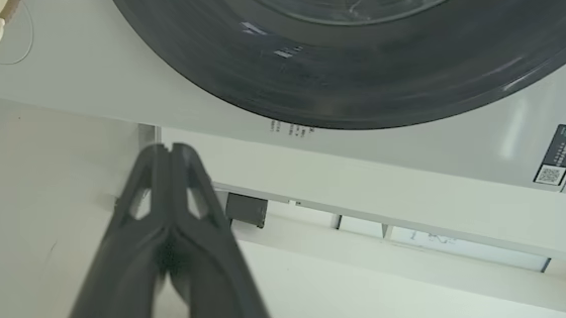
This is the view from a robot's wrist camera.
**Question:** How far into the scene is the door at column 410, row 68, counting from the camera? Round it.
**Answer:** Approx. 48 centimeters

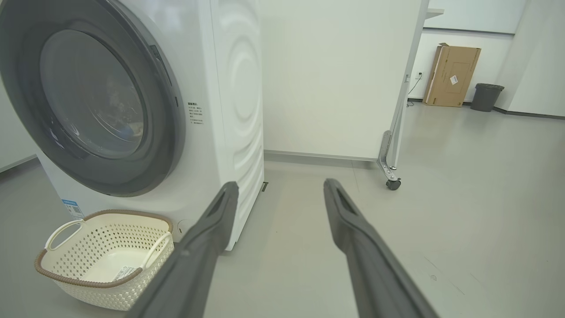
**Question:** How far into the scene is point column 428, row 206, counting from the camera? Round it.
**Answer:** Approx. 91 centimeters

